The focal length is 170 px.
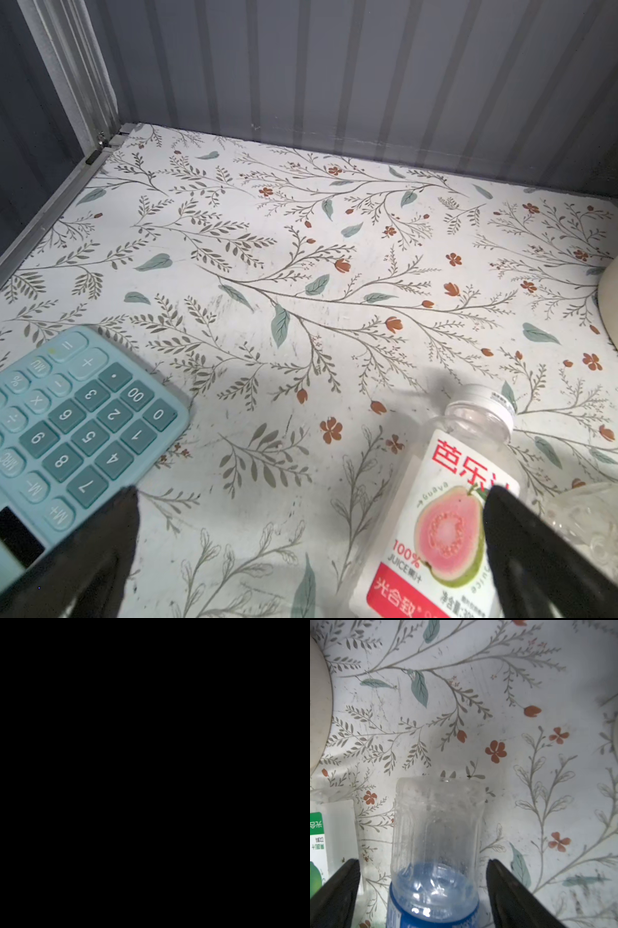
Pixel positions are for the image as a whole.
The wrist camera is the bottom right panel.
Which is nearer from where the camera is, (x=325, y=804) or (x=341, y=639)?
(x=325, y=804)

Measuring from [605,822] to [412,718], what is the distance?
6.63 inches

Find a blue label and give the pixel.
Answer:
[432,919]

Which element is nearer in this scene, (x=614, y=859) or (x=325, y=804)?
(x=325, y=804)

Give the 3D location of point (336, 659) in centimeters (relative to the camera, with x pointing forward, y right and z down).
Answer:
(16.2, -14.0, -11.9)

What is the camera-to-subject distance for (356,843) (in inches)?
6.01

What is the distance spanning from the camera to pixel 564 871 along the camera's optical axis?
15.3 cm

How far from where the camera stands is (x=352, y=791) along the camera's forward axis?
16.2 centimetres

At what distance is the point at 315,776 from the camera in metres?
0.16

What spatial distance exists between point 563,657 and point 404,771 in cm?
15.4

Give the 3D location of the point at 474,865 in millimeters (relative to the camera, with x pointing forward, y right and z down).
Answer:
(155, 7, 73)

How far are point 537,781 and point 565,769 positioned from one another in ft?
0.07

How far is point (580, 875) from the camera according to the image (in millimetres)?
152

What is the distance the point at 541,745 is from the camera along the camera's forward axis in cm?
15.3

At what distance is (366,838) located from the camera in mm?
162

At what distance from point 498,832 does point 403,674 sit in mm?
161

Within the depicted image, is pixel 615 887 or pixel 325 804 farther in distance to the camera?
pixel 615 887

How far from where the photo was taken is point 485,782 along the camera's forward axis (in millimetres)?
155
